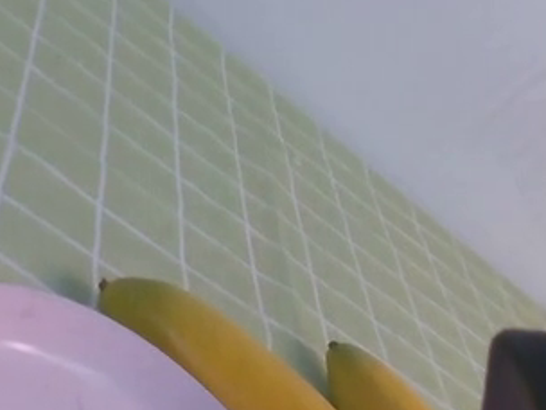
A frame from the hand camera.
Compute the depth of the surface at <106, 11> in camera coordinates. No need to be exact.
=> It's 25 in away.
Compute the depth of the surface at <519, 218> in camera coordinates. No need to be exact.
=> It's 35 in away.
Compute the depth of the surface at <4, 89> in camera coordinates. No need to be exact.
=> It's 19 in away.
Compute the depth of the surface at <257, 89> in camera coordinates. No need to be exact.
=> It's 30 in away.
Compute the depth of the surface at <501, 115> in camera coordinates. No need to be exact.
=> It's 33 in away.
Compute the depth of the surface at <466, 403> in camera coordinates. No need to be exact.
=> It's 24 in away.
